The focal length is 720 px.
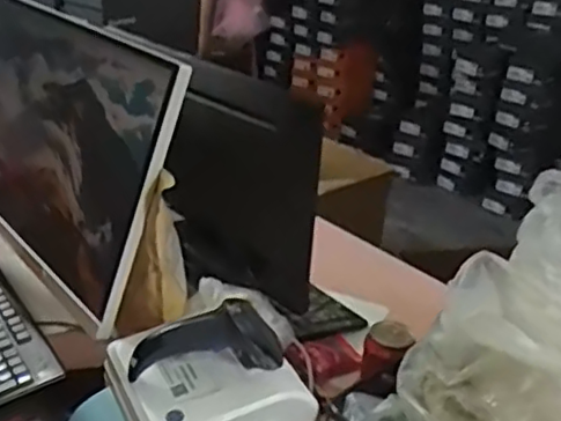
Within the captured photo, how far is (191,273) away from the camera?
109.7cm

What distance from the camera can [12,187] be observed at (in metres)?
1.048

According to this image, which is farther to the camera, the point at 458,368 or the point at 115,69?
the point at 115,69

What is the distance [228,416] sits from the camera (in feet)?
2.387

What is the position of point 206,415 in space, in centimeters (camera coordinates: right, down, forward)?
(-7.4, 20.3, 72.6)

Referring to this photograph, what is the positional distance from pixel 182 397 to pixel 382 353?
26.4cm

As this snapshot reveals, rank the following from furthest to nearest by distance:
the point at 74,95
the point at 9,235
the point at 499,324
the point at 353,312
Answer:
the point at 353,312, the point at 9,235, the point at 74,95, the point at 499,324

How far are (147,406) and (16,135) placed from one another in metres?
0.486

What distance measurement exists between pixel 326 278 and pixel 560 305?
0.795 m

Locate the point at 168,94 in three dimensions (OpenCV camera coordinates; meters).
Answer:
(-0.123, -0.128, 0.782)

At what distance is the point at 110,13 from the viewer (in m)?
1.575

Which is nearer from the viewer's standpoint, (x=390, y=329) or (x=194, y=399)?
(x=194, y=399)

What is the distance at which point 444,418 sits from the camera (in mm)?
740

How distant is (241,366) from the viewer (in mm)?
776

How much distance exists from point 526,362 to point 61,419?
0.500 m

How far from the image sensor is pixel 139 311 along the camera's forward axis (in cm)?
89.7

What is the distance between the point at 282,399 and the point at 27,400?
32.6cm

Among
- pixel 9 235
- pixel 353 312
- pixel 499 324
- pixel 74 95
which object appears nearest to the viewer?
pixel 499 324

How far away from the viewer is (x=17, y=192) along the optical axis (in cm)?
104.5

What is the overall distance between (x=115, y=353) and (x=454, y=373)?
362 millimetres

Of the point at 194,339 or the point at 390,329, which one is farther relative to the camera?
the point at 390,329

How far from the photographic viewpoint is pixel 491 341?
0.718 m

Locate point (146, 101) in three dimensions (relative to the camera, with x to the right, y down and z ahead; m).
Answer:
(-0.156, -0.127, 0.827)
